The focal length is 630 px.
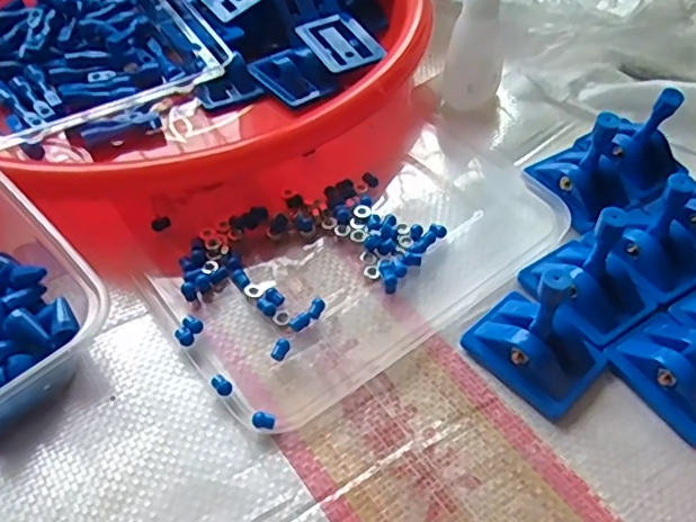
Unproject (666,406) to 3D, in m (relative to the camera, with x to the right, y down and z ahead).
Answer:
(0.111, 0.051, 0.221)

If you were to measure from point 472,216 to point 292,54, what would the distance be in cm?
13.4

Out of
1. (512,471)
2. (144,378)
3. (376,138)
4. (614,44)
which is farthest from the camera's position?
(614,44)

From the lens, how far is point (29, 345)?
8.66 inches

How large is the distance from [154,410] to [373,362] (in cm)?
8.0

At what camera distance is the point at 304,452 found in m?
0.214

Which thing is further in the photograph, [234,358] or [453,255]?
[453,255]

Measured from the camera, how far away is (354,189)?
0.290 meters

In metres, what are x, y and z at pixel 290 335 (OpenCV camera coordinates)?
(-0.022, 0.029, 0.242)

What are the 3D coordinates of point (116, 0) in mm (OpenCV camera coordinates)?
(-133, -150, 364)

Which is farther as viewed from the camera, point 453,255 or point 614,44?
point 614,44

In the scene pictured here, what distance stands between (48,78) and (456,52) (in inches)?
8.42

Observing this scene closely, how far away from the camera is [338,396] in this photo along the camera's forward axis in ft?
0.746

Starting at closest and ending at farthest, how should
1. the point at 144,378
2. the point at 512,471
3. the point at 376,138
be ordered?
the point at 512,471, the point at 144,378, the point at 376,138

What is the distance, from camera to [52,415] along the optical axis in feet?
0.734

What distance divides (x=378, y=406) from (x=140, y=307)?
0.104m

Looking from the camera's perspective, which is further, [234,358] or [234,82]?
[234,82]

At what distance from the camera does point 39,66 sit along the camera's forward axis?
0.342 meters

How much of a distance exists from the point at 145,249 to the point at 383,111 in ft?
0.449

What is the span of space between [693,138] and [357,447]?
233mm

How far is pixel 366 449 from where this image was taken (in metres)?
0.214

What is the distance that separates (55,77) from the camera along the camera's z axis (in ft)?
1.103

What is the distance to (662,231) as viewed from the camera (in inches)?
9.98
